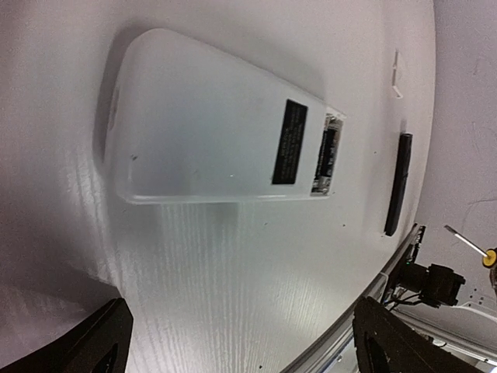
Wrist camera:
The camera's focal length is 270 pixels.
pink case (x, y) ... pink case not visible
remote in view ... yep
